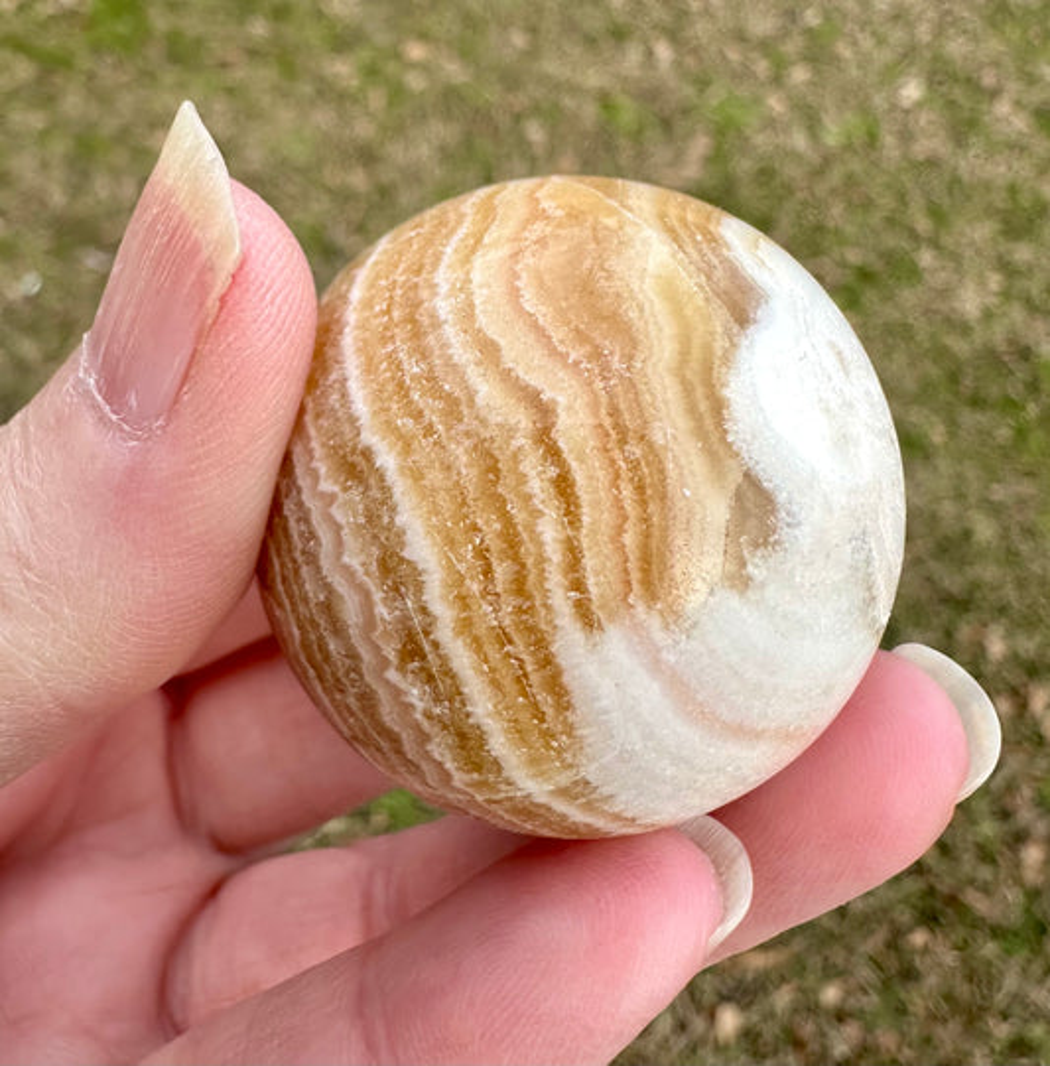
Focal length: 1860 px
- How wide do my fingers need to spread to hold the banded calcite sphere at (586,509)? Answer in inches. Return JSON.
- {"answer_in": 2.0}
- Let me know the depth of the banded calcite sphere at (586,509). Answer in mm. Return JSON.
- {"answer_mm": 139}
